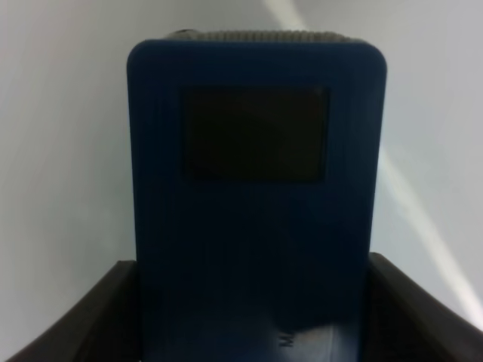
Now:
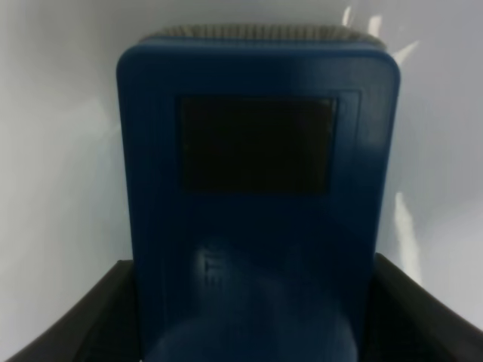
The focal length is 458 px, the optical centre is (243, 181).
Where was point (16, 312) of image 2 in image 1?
out of view
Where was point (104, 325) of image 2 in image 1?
on the gripper
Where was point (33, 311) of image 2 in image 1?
out of view
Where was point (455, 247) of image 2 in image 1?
hidden
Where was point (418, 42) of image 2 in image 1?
out of view
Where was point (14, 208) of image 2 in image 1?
out of view
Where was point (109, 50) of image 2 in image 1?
out of view
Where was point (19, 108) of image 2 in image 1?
out of view
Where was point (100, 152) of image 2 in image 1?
out of view
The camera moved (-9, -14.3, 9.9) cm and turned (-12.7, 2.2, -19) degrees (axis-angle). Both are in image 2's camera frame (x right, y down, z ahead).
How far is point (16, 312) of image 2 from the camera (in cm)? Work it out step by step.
Same point in image 1: out of view, so can't triangulate
Estimated depth ≈ 15.2 cm
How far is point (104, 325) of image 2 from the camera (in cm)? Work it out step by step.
Same point in image 1: it moves with the camera, so can't triangulate
Estimated depth ≈ 8.6 cm
